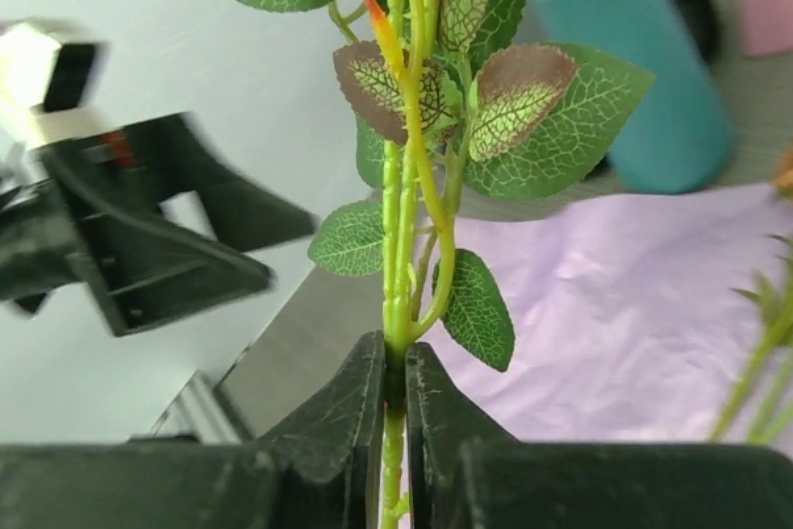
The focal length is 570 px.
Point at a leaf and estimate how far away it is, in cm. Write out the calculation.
Location: (475, 321)
Endpoints: (444, 325), (502, 301)
Apparent size = sqrt((502 - 444)^2 + (325 - 301)^2) = 63 px
Actual size: about 1.6 cm
Depth = focal length * actual size / apparent size = 570 * 1.6 / 63 = 14.5 cm
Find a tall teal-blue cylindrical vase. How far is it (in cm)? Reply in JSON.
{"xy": [610, 13], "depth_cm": 38.4}
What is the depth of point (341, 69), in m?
0.116
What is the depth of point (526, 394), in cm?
48.0
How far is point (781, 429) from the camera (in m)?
0.349
